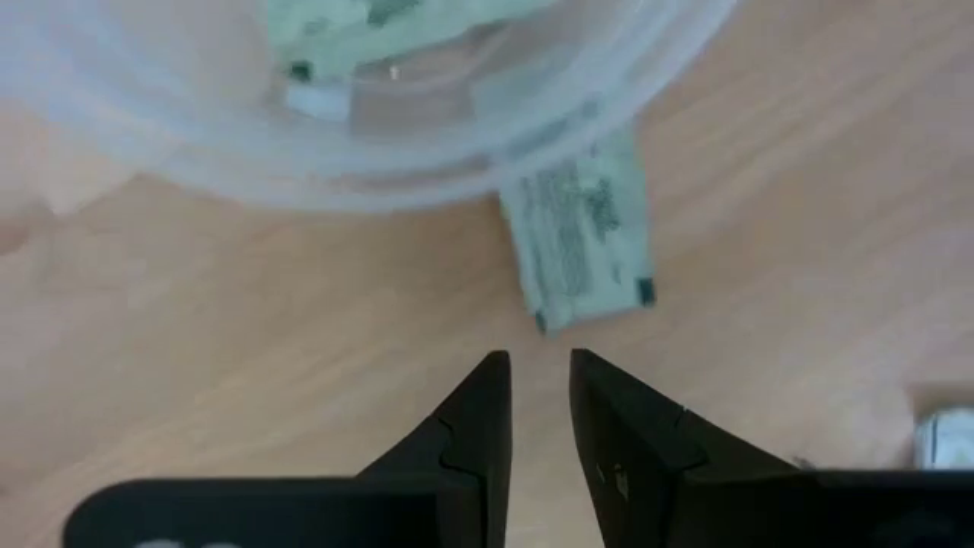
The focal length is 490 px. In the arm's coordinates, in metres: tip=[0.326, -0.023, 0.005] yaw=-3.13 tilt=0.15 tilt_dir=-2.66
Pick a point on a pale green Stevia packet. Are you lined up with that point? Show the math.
Pale green Stevia packet: pixel (332, 35)
Going straight down, the gripper lands at: (523, 337)
Gap right in the image ≈ -0.040 m
Gap up in the image ≈ 0.068 m
Image right, in the arm's axes = (cos(yaw), sin(yaw)) = (cos(-3.13), sin(-3.13)) = (-1.000, -0.012)
Image up, in the arm's axes = (-sin(yaw), cos(yaw)) = (0.012, -1.000)
Move = gap right · image right + gap up · image up = -0.040 · (-1.000, -0.012) + 0.068 · (0.012, -1.000) = (0.041, -0.068) m
New position = tip + move = (0.326, -0.023) + (0.041, -0.068) = (0.367, -0.091) m
Length of the move = √(0.041² + (-0.068)²) = 0.079 m
Lined up (within 0.02 m)? 0.079 ≥ 0.02, so no
